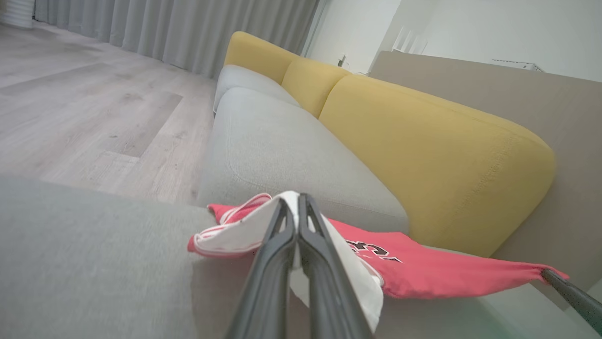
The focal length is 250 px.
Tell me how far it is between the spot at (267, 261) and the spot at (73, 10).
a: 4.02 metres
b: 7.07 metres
a
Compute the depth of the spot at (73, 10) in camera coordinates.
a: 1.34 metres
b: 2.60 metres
b
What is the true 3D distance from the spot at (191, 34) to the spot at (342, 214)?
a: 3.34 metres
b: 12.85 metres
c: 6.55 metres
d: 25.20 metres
a
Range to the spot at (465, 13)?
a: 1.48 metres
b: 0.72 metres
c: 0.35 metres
a
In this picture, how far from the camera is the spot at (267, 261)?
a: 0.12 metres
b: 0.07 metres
b
